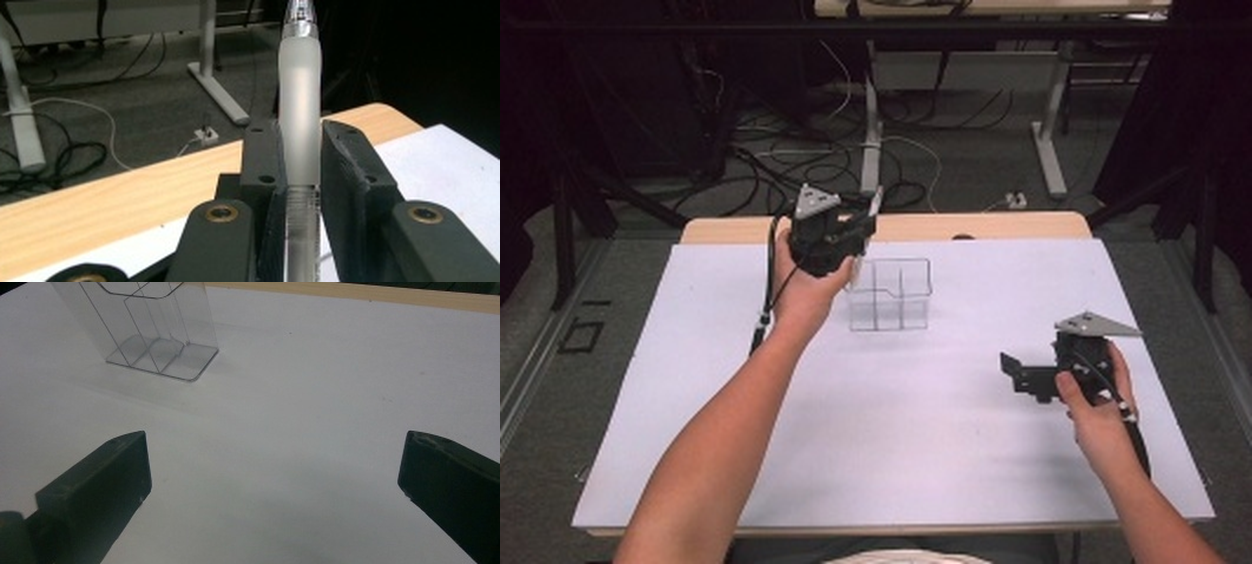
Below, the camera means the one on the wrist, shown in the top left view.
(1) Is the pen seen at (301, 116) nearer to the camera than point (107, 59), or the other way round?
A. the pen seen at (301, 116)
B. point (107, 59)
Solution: A. the pen seen at (301, 116)
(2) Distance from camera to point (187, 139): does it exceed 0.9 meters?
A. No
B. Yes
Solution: B. Yes
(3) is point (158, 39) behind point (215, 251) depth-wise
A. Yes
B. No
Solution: A. Yes
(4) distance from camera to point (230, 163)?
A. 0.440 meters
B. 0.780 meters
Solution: A. 0.440 meters
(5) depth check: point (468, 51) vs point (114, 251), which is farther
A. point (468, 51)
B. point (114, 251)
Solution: A. point (468, 51)
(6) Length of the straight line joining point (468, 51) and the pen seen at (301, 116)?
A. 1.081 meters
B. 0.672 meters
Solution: A. 1.081 meters
